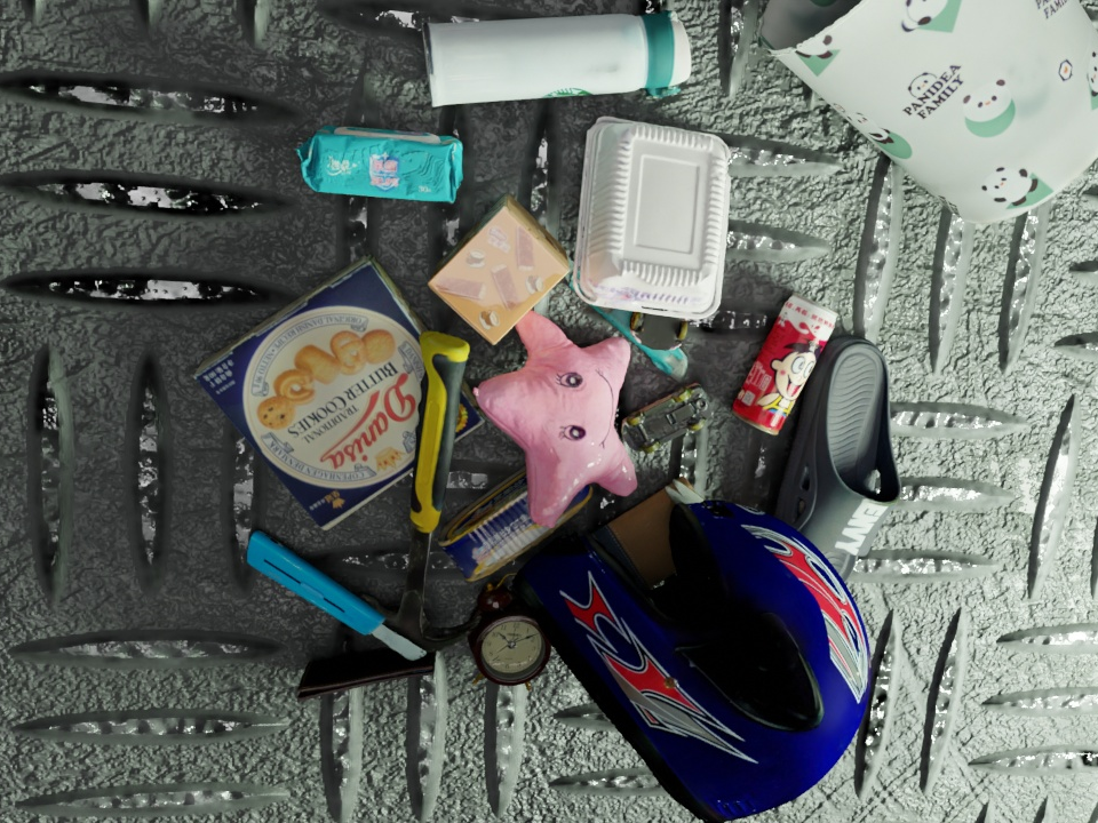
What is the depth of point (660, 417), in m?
1.004
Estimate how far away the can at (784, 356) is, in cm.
102.4
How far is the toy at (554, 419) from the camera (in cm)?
93.3
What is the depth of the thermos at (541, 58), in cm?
89.6
